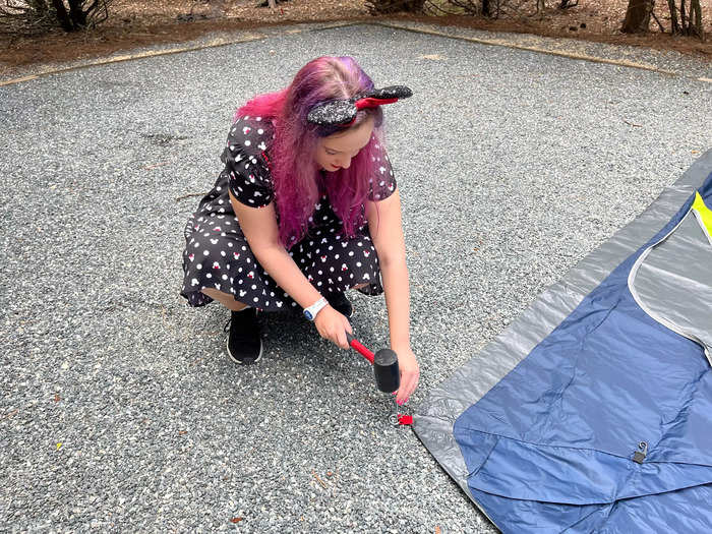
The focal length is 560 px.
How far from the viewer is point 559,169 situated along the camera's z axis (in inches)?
101

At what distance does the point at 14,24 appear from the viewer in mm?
5031

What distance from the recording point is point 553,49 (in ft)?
13.4

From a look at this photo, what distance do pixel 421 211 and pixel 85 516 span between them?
62.1 inches

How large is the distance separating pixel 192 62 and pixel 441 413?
367 cm

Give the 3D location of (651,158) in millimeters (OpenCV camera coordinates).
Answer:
(1353, -498, 2582)

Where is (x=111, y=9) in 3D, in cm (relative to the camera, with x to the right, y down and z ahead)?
(-259, -273, 597)

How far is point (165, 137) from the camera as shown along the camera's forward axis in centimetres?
299

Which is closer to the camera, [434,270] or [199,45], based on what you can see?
[434,270]

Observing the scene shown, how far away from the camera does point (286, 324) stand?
66.4 inches

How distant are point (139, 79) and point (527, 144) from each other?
2621 mm

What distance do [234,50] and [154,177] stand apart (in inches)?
90.1

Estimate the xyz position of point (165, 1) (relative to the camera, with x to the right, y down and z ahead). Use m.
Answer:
(-2.20, -3.06, 6.50)

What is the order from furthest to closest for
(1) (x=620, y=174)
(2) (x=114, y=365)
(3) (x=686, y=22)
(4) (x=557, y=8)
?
(4) (x=557, y=8) → (3) (x=686, y=22) → (1) (x=620, y=174) → (2) (x=114, y=365)

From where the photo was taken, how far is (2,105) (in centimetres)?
338

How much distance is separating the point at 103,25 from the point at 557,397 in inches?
214

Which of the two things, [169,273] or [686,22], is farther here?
[686,22]

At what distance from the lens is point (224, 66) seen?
4.09 metres

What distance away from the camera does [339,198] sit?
4.32 feet

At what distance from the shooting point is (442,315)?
5.68 ft

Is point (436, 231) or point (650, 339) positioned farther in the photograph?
point (436, 231)

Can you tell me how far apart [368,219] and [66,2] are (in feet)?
19.3

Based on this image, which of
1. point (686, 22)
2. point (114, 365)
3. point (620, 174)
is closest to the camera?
point (114, 365)
